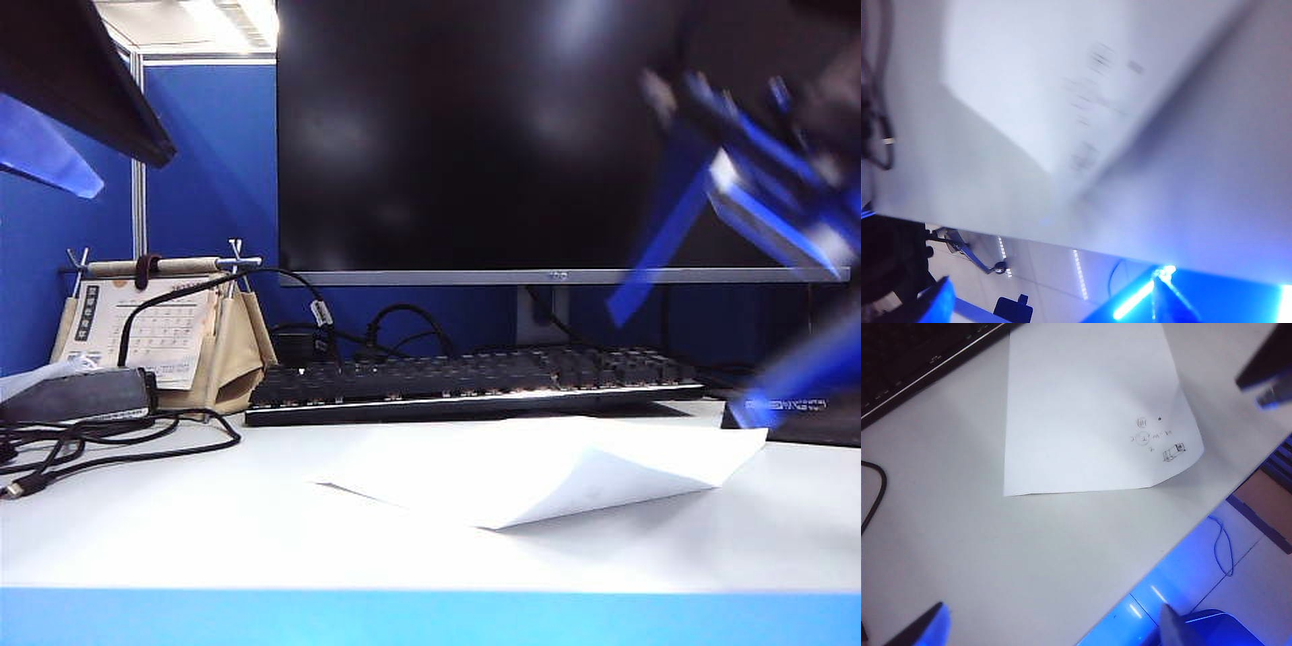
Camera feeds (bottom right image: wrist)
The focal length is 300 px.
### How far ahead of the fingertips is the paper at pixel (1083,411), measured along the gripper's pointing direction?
278 millimetres

